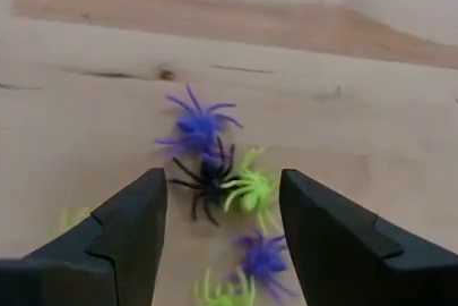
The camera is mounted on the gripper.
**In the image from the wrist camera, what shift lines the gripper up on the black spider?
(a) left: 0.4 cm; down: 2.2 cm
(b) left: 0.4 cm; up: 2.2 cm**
(a)

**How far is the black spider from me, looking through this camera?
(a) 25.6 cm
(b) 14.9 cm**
(b)

